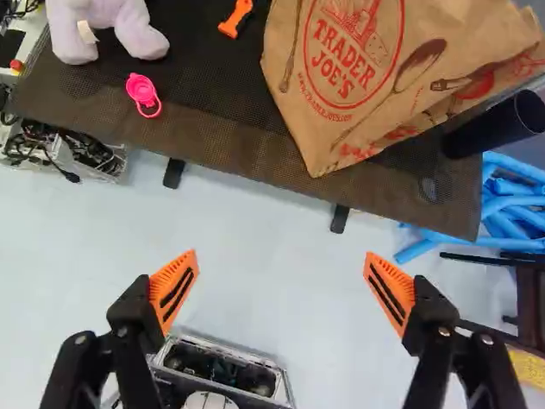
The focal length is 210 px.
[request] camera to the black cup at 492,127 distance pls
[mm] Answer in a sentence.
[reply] It's 385 millimetres away.
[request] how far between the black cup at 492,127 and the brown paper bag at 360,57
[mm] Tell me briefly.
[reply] Estimated: 321 millimetres.
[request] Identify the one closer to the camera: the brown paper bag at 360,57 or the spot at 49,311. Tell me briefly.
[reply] Should be the brown paper bag at 360,57.
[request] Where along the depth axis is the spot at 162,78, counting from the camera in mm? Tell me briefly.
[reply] Around 462 millimetres.
